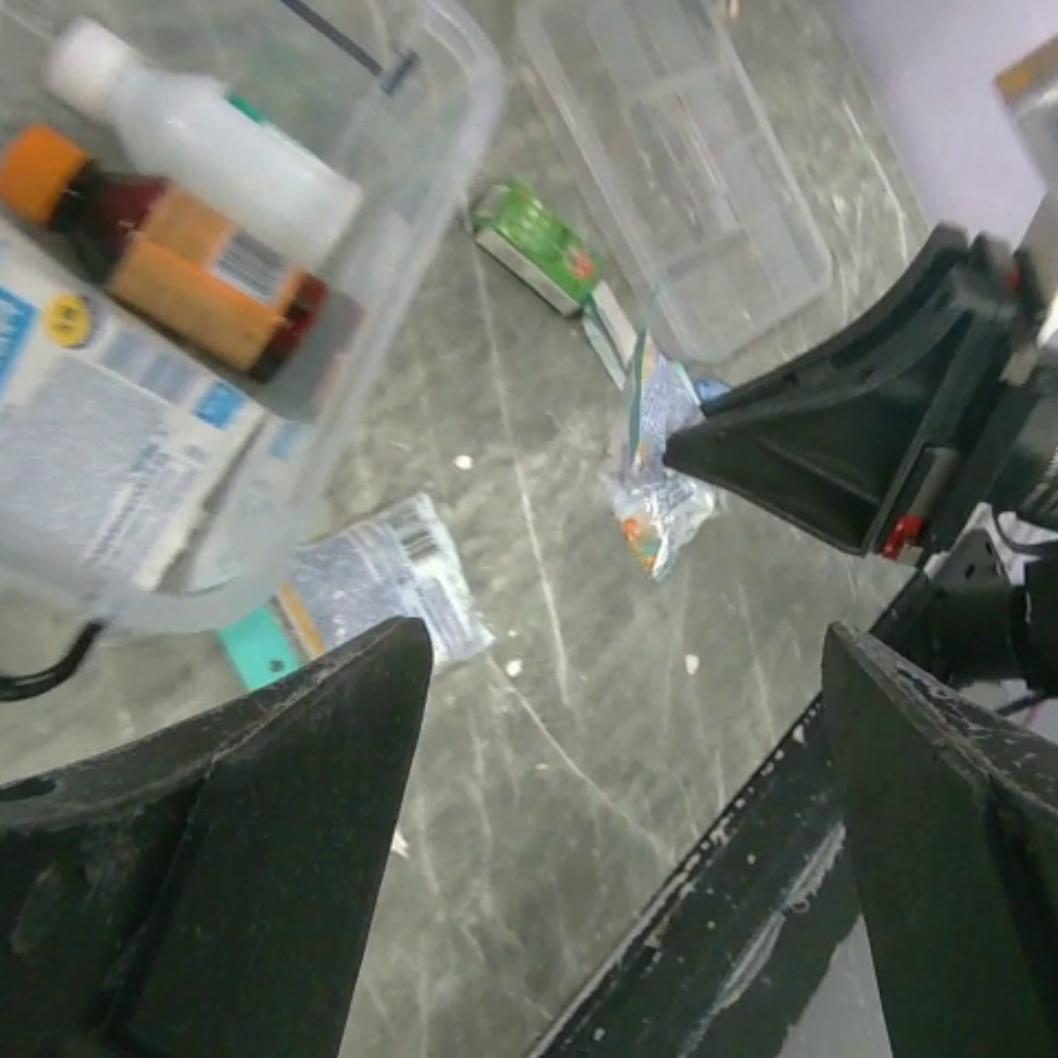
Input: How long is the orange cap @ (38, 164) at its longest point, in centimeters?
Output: Maybe 2.9 centimeters.
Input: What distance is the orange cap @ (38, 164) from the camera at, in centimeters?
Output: Estimated at 26.9 centimeters.
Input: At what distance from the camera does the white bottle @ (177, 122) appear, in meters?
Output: The depth is 0.292 meters.
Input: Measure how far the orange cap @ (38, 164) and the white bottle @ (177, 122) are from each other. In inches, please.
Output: Estimated: 1.8 inches.
